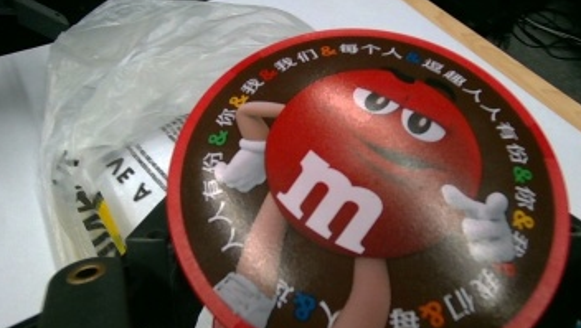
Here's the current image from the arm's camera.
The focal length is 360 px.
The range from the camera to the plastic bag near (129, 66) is 28 cm.
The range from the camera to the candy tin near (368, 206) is 5 cm.
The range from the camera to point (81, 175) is 27 cm.
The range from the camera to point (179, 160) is 5 cm.
